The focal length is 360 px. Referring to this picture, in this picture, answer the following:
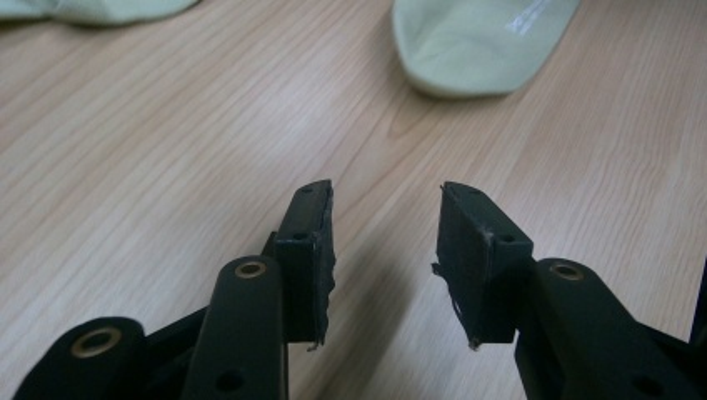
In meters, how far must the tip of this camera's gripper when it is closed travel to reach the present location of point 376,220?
0.015

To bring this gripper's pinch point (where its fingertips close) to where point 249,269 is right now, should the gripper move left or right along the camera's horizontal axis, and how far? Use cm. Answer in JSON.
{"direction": "left", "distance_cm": 3.0}

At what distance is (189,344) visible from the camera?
65mm

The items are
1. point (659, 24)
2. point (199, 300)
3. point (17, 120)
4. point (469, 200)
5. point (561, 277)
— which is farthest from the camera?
point (659, 24)

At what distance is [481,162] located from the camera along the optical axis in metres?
0.144

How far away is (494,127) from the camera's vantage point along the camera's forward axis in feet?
0.499

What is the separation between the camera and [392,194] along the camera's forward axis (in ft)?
0.439

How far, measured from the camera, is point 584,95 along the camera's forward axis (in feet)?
0.543

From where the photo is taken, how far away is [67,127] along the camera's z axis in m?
0.132

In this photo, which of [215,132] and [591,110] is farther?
[591,110]

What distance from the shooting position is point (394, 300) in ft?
0.385

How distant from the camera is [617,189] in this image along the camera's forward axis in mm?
145

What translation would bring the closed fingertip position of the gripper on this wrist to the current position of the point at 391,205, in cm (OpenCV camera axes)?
(0.4, -0.5, 1.8)

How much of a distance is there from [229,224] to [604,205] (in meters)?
0.142

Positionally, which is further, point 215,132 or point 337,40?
point 337,40

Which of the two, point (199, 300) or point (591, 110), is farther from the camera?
point (591, 110)

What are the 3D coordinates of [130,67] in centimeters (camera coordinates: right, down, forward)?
(-9.1, -5.4, 14.6)

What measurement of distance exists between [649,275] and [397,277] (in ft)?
0.304

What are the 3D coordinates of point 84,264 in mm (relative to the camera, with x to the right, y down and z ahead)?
(-85, 20, 113)

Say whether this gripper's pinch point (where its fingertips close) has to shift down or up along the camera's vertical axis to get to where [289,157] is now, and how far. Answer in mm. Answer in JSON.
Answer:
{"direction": "up", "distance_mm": 24}

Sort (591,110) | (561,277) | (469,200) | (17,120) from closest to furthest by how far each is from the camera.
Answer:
(561,277) < (469,200) < (17,120) < (591,110)

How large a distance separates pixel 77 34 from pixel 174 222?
100mm

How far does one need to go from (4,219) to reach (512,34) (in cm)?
21.6

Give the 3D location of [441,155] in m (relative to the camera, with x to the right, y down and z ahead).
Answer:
(0.034, -0.018, 0.143)

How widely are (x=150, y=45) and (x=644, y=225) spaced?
8.36 inches

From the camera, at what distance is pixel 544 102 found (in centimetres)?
16.1

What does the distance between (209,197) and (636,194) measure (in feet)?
0.542
